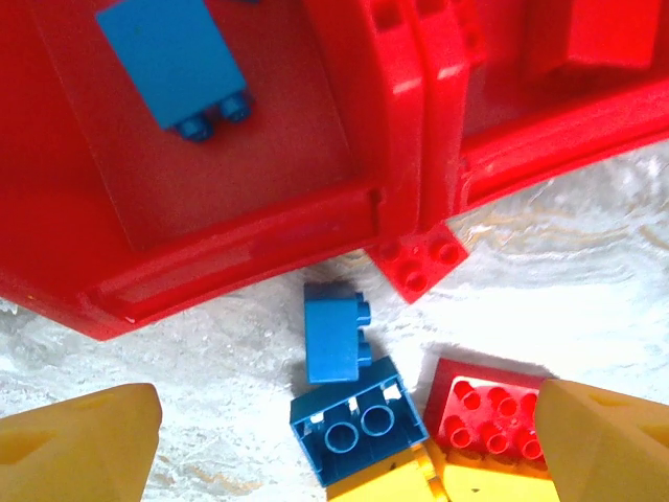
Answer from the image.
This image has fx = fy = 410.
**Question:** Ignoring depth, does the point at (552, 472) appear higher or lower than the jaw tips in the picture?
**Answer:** In the picture, the point at (552, 472) appears lower than the jaw tips.

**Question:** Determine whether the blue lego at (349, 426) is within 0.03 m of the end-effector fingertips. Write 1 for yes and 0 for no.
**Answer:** 0

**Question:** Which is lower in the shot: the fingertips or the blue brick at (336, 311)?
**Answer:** The fingertips are lower in the shot.

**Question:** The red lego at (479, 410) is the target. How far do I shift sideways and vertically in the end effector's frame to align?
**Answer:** You'd move 2.2 in right and 2.4 in down.

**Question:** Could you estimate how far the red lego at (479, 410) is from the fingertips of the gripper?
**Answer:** 4.0 in, roughly.

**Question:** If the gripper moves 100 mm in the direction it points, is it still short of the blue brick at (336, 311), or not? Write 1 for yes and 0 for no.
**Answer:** 0

